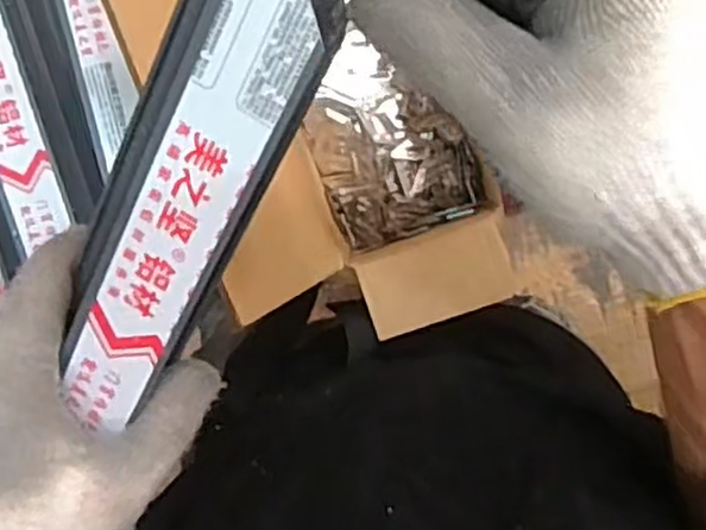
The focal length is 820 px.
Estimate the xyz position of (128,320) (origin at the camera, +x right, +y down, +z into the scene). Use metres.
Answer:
(-0.086, 0.021, 0.312)

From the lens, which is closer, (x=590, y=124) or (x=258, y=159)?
(x=590, y=124)

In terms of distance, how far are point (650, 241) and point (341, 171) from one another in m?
0.29

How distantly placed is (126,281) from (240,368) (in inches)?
9.81

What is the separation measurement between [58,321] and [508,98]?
0.20 meters

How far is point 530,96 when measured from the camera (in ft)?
0.77

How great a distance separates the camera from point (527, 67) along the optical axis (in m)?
0.23

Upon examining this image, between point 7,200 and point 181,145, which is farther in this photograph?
point 7,200

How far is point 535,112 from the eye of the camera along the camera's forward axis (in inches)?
9.21

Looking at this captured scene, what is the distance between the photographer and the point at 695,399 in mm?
310

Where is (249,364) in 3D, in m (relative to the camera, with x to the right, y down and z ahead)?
(-0.070, 0.067, 0.551)

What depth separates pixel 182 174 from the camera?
0.925 feet

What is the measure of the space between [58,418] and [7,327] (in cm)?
4.1

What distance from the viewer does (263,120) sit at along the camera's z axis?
26.7 cm

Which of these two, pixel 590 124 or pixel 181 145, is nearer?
pixel 590 124

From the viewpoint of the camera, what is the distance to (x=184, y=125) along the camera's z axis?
27.5cm

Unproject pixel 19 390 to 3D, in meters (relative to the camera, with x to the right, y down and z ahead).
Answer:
(-0.127, 0.048, 0.309)

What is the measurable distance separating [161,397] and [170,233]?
79mm

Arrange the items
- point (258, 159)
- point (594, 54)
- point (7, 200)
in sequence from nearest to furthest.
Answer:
point (594, 54)
point (258, 159)
point (7, 200)

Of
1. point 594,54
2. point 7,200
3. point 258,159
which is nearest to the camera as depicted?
point 594,54

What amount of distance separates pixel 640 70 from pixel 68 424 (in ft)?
0.80

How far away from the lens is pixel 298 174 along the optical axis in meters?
0.46

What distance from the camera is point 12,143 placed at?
46.4 centimetres
